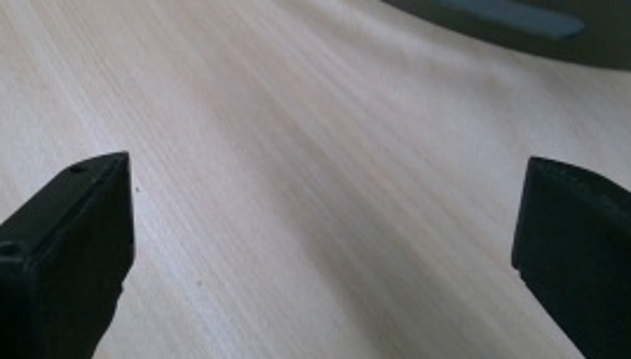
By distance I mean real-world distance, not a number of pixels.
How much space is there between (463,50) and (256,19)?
0.069 metres

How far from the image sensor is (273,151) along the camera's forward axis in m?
0.166

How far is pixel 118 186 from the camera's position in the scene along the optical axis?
0.292 ft

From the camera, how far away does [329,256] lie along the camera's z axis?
159mm

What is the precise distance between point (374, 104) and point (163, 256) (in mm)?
84

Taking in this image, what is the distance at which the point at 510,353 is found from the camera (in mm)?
150

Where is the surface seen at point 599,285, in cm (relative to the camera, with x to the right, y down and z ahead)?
(4.2, 1.6, 8.1)

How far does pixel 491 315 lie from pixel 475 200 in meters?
0.033

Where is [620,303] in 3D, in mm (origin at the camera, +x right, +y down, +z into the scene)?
(43, 17, 77)

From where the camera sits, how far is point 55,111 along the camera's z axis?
17.7 cm

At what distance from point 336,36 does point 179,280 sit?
3.74 inches

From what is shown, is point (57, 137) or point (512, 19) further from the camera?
point (57, 137)

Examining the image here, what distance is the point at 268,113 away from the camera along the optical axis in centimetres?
16.8

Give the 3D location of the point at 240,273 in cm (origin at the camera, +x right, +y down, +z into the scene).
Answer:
(-2.4, 2.9, 16.1)

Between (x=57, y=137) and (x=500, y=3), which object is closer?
(x=500, y=3)

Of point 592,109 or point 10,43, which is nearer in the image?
point 592,109

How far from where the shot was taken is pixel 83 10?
181 millimetres

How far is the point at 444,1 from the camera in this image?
0.155 metres

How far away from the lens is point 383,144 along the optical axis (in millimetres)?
162

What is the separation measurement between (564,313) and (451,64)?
9.4cm

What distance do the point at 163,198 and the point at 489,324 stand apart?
107 millimetres
